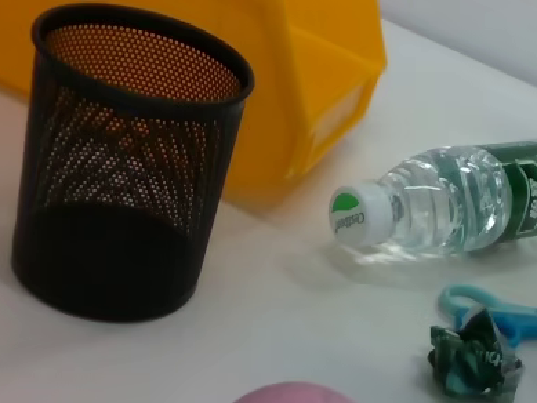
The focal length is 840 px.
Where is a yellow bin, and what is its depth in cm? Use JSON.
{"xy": [303, 0], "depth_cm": 51.7}
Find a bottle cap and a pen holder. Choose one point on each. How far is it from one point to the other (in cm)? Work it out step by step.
Bottle cap: at (360, 210), depth: about 41.2 cm
Pen holder: at (140, 95), depth: about 29.0 cm
Gap in the image plane: about 8.2 cm
Depth gap = 41.2 - 29.0 = 12.2 cm
Distance = sqrt(gap in the image plane^2 + depth gap^2) = sqrt(8.2^2 + 12.2^2) = 14.7 cm
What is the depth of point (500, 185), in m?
0.46
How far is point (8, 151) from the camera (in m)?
0.42
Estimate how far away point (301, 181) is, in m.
0.50
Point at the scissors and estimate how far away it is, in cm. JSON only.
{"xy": [519, 323], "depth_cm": 42.7}
